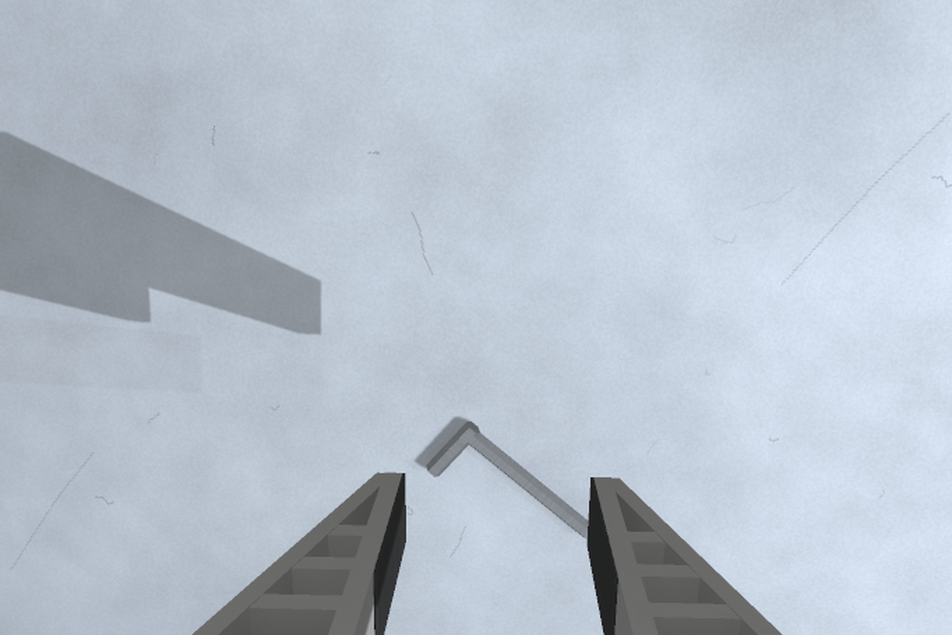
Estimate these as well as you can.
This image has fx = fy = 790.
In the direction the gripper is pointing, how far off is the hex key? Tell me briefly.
Along the tool axis, the hex key sits beyond the tool tip by 70 millimeters.
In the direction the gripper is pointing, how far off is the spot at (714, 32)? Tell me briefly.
Along the tool axis, the spot at (714, 32) sits beyond the tool tip by 65 millimeters.
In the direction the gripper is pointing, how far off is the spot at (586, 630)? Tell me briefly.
Along the tool axis, the spot at (586, 630) sits beyond the tool tip by 75 millimeters.
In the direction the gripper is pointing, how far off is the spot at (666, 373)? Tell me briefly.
Along the tool axis, the spot at (666, 373) sits beyond the tool tip by 69 millimeters.
